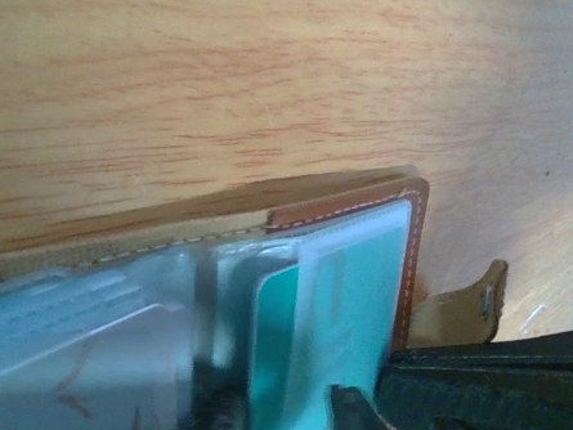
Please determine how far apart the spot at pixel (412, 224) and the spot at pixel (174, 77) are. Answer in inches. 3.1
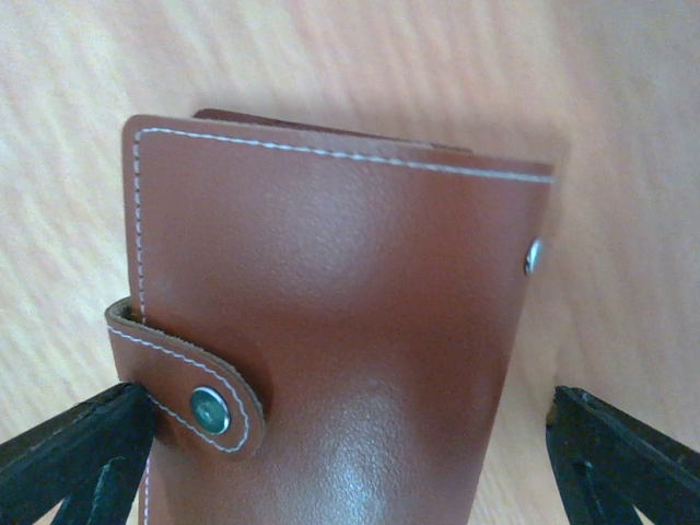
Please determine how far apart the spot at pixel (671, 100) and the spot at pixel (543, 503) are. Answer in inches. 3.7
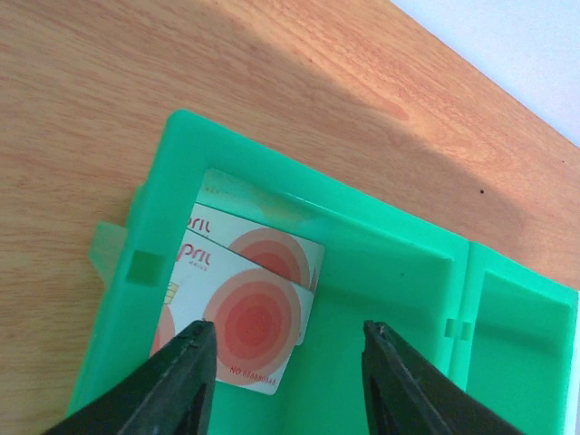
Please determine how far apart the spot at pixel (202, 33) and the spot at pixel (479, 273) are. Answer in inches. 6.3
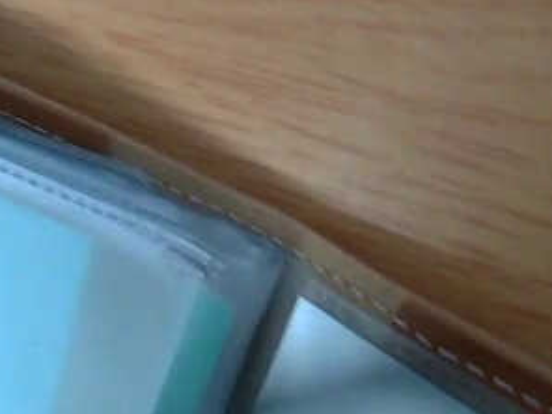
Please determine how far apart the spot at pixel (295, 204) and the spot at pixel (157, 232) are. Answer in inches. 0.7
